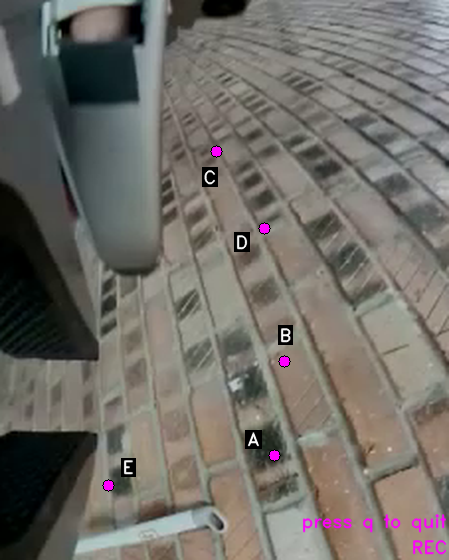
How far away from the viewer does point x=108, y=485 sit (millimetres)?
Approximately 363mm
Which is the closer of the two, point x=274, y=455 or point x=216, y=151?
Point x=274, y=455
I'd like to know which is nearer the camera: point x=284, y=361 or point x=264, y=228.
Point x=284, y=361
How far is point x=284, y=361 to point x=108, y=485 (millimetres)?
Approximately 329mm
